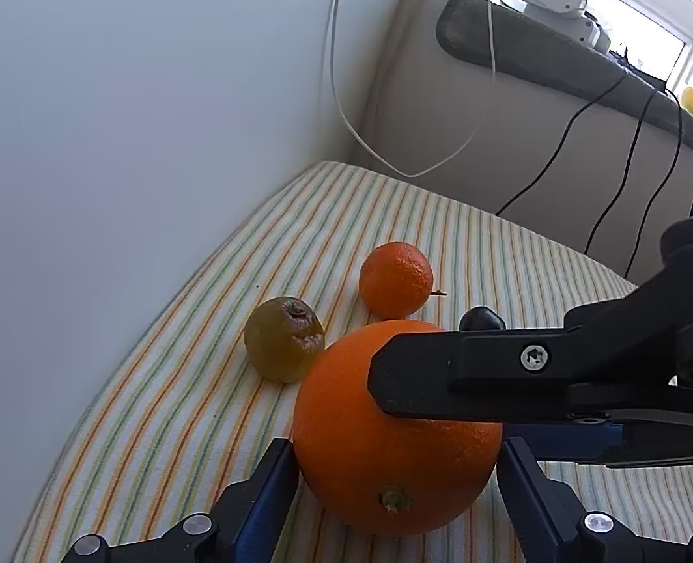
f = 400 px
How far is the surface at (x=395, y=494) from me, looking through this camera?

0.085 m

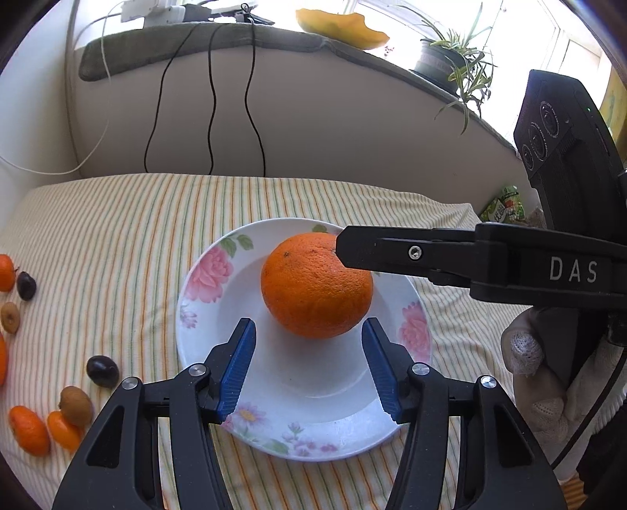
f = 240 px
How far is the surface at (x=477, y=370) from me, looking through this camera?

0.185 m

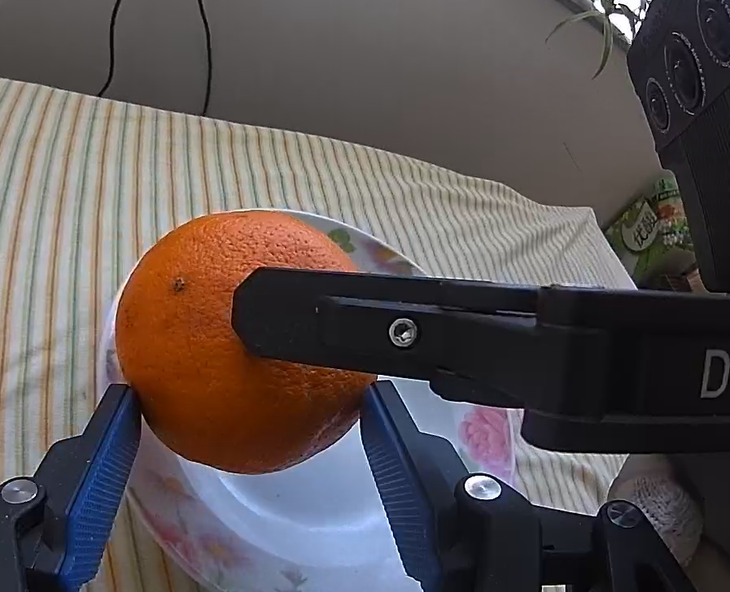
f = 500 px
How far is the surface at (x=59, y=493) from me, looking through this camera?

0.070 m

